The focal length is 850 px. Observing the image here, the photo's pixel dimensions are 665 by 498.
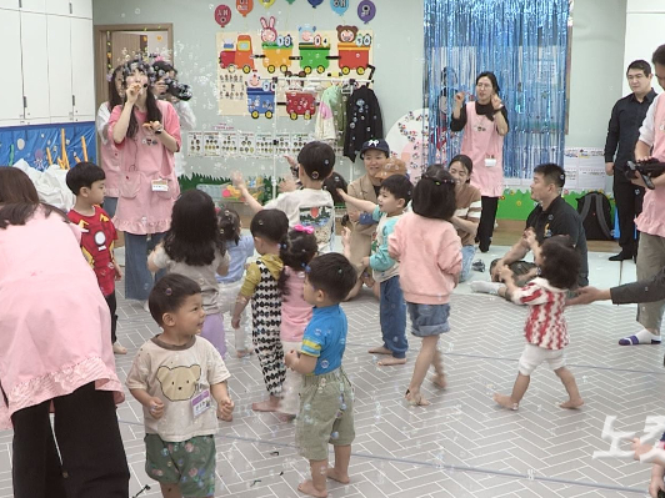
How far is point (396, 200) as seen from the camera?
13.9 feet

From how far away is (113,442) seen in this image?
2547 millimetres

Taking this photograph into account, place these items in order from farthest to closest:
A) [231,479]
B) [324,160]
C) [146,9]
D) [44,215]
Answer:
[146,9] > [324,160] > [231,479] > [44,215]

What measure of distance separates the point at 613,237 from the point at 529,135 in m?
1.29

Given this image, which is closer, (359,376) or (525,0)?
(359,376)

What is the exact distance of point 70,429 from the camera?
8.17 feet

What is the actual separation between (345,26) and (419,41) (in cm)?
81

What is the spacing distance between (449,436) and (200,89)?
6752 millimetres

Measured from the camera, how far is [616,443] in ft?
11.9

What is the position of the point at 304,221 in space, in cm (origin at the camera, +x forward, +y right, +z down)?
(437, -14, -14)

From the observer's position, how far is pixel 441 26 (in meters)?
8.51

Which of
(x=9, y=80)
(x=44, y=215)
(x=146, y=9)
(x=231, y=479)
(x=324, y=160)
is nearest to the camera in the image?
(x=44, y=215)

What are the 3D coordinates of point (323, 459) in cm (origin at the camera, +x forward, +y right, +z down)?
(310, -3, 77)

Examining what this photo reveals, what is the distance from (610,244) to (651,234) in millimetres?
3576

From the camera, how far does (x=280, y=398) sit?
12.9ft

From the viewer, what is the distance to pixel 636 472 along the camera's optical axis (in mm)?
3342

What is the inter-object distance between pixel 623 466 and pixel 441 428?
779mm

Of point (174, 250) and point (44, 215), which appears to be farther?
point (174, 250)

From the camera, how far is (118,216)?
17.8ft

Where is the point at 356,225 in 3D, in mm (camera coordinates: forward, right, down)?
(5655, 163, -158)

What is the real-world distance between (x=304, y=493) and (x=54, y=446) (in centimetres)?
93

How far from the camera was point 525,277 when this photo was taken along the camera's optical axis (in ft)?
19.2

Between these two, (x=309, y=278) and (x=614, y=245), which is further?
(x=614, y=245)
